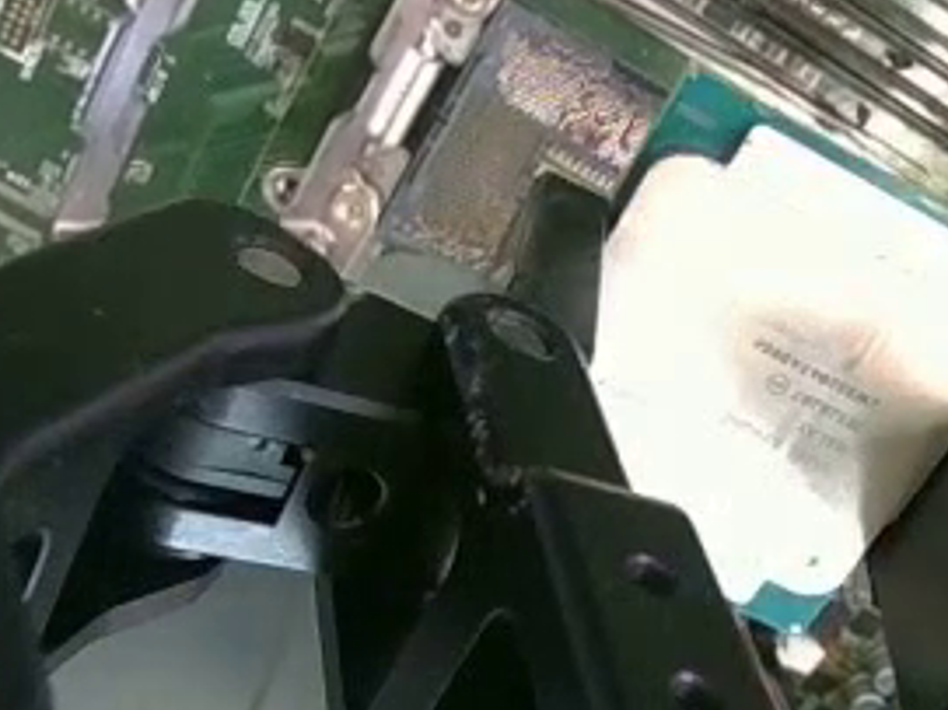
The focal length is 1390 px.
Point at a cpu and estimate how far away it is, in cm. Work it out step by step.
Position in the image: (781, 403)
Edges: (605, 238), (930, 475)
Size in the image = √((930 - 605)² + (475 - 238)²) = 402 px
Real size ≈ 4.3 cm
Distance from the camera = focal length · real size / size in the image = 1390 · 4.3 / 402 = 14.9 cm
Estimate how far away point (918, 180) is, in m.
0.265
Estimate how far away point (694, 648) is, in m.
0.082
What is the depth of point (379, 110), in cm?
25.0
